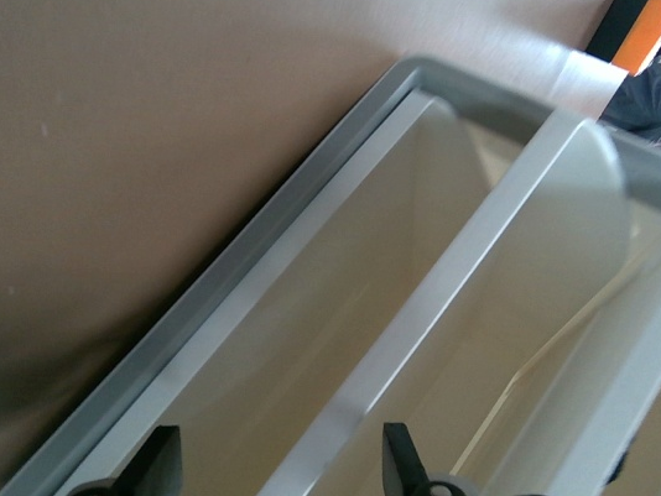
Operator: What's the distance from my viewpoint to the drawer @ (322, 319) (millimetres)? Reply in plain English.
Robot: The range from the camera to the drawer @ (322, 319) is 238 millimetres.
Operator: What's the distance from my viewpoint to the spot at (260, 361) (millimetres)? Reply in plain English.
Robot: The range from the camera to the spot at (260, 361) is 211 millimetres.
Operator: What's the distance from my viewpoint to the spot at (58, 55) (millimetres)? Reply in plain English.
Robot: The range from the camera to the spot at (58, 55) is 110 millimetres.
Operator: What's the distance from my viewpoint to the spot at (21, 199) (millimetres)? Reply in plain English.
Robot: The range from the camera to the spot at (21, 199) is 122 millimetres.
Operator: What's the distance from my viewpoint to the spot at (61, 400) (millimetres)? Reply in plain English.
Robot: The range from the camera to the spot at (61, 400) is 176 millimetres.
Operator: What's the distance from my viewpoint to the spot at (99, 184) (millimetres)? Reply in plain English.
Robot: The range from the camera to the spot at (99, 184) is 139 millimetres.
